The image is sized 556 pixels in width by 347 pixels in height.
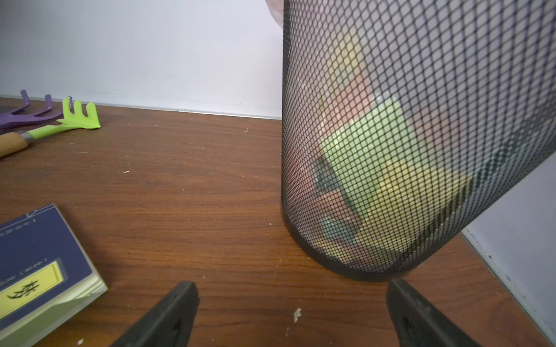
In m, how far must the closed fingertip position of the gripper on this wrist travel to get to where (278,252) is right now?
0.123

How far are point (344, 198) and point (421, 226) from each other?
5.4cm

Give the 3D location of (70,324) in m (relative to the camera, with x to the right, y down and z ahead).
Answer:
(-0.165, 0.109, 0.151)

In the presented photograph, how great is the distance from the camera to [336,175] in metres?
0.142

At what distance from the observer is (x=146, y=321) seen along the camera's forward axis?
0.067m

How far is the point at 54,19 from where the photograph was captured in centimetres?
35.7

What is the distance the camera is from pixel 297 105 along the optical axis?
14.5 centimetres

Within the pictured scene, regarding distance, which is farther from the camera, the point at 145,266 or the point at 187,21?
the point at 187,21

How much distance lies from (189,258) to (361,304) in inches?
6.85

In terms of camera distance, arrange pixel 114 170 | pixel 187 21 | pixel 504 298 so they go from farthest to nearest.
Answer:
pixel 187 21 > pixel 114 170 > pixel 504 298

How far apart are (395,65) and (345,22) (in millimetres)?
31

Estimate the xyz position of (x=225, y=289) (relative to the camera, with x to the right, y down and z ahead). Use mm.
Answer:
(-53, 100, 180)

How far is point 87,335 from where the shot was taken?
14.7cm

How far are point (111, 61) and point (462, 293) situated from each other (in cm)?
66.7

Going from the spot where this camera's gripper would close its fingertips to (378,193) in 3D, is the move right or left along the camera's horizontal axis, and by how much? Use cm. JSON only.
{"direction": "right", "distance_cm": 6.4}

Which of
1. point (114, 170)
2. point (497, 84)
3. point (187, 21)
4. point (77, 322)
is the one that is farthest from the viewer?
point (187, 21)

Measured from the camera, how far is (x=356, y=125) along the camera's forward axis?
4.62 inches

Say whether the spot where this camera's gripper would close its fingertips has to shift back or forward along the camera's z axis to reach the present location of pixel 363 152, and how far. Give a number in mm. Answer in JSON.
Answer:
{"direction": "forward", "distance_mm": 25}

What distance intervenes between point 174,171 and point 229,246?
159 mm

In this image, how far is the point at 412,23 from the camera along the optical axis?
0.077 m

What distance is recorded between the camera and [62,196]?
0.796ft

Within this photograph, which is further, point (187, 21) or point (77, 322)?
point (187, 21)

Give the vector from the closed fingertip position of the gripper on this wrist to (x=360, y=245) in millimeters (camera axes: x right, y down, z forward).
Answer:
(66, 6, 71)

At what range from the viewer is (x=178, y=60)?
1.337 feet

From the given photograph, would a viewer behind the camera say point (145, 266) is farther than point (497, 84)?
Yes

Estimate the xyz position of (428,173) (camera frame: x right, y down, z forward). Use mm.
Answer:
(85, -1, 113)

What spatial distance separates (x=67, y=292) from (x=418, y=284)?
31.2 cm
